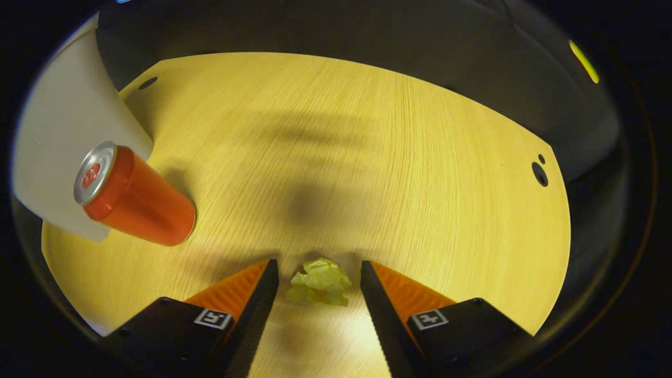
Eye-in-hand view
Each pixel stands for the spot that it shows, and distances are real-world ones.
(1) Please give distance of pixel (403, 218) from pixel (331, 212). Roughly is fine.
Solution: 0.08 meters
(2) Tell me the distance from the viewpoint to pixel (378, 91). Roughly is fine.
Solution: 0.30 meters
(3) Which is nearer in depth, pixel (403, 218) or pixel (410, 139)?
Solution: Pixel (403, 218)
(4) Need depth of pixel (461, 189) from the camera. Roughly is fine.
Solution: 0.23 meters
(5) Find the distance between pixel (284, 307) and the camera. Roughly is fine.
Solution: 0.14 meters
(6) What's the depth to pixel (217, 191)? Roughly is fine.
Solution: 0.18 meters
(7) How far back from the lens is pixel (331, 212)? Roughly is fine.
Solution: 0.19 meters
